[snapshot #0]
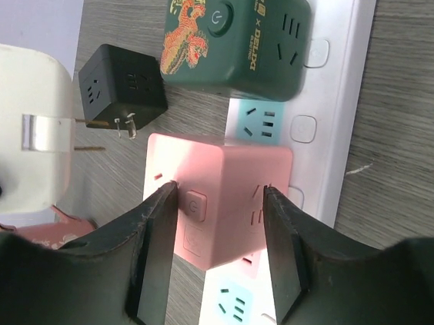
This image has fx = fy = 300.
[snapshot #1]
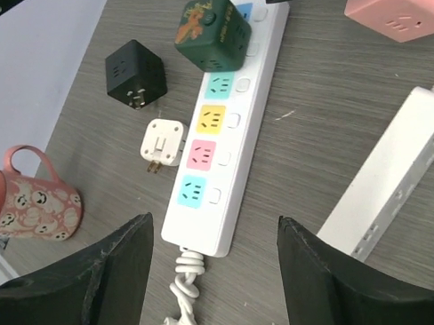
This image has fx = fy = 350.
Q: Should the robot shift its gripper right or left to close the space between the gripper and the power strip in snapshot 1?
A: Right
